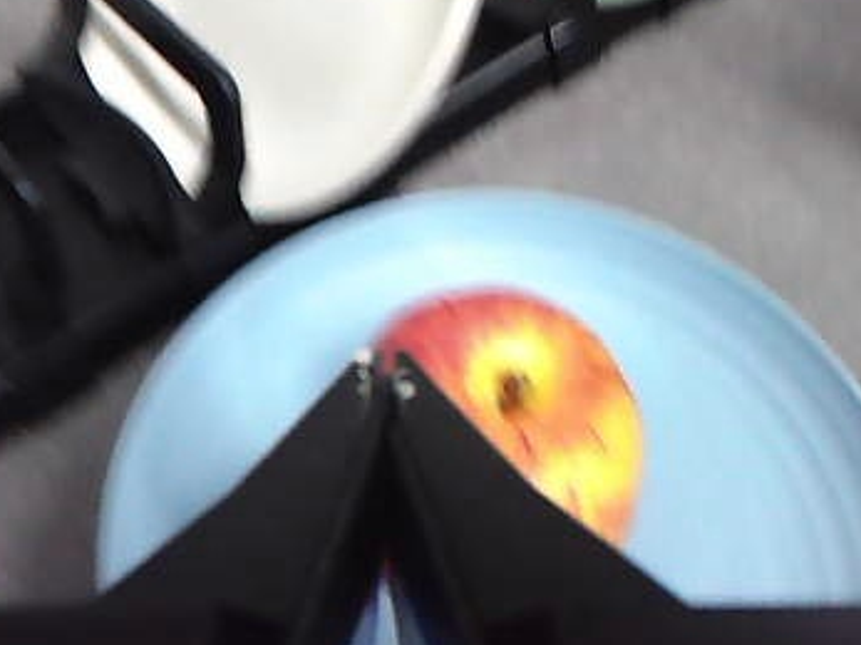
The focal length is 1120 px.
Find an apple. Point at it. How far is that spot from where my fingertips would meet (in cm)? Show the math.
Where the fingertips would meet: at (382, 390), depth ~ 13.3 cm
Apple: at (539, 413), depth ~ 25.4 cm
Forward = object depth - fingertip depth = 25.4 - 13.3 = 12.1 cm
Right of the fingertips ~ 3.5 cm
Down from the fingertips ~ 3.0 cm
Total distance = sqrt(forward**2 + right**2 + down**2) = sqrt(12.1**2 + 3.5**2 + 3.0**2) = 12.9 cm
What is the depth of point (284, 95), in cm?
35.5
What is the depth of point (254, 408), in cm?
32.2
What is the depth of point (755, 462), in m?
0.301
